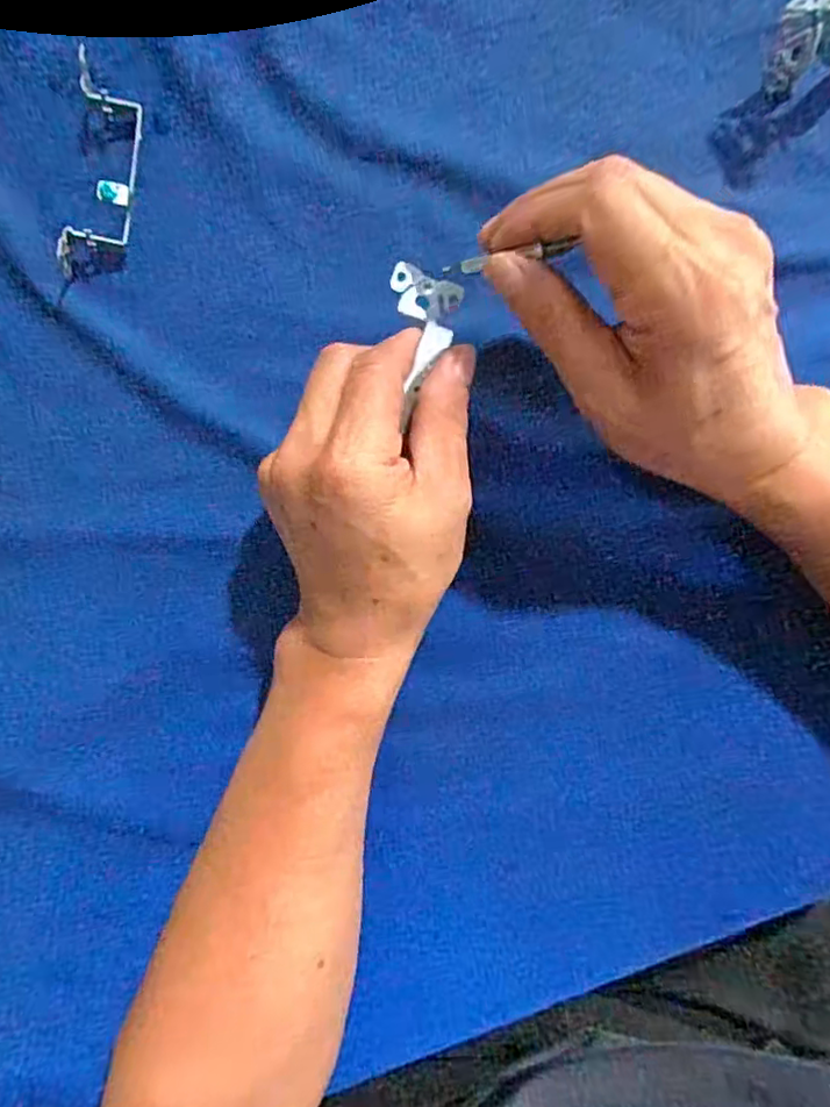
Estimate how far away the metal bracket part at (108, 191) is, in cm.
34.2
